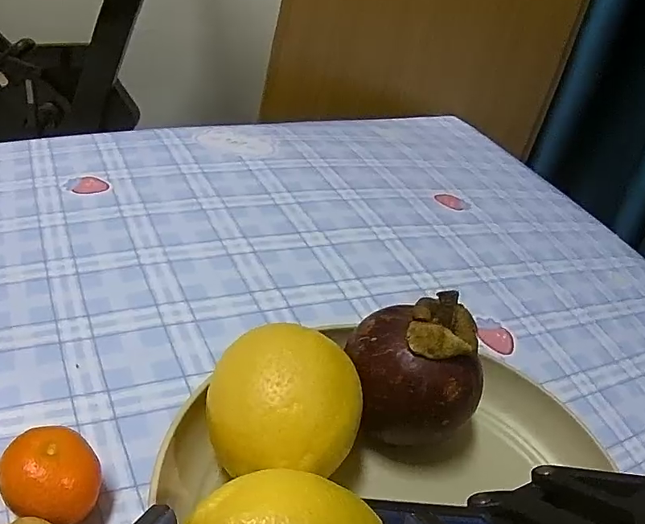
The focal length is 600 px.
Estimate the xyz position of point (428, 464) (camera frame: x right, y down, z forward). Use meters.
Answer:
(0.045, 0.084, 0.240)

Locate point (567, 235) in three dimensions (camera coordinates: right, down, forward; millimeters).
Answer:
(204, -29, 474)

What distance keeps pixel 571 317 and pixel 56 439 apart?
0.319 m

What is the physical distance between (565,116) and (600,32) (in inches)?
4.29

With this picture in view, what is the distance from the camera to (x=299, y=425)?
189 mm

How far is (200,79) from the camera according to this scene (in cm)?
121.9

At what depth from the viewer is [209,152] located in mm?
443

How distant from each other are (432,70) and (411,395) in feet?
1.636

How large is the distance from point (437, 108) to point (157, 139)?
13.35 inches

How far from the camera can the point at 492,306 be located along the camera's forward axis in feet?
1.175

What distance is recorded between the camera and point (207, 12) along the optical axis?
113.8 centimetres

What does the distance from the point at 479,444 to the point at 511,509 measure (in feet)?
0.280

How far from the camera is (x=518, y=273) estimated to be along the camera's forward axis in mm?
399

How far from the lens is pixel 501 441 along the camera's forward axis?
0.261 meters

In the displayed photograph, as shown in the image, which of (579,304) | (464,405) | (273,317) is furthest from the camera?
(579,304)

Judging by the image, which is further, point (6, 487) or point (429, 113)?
point (429, 113)

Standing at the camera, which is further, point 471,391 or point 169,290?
point 169,290

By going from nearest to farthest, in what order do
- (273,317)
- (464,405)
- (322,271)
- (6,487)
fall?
1. (6,487)
2. (464,405)
3. (273,317)
4. (322,271)

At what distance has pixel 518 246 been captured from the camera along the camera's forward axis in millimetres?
433

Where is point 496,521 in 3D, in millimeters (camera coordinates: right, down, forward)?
(57, 81, 172)

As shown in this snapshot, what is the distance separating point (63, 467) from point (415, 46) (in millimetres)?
564

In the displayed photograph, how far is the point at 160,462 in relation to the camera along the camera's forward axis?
183mm

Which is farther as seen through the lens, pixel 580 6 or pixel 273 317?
pixel 580 6
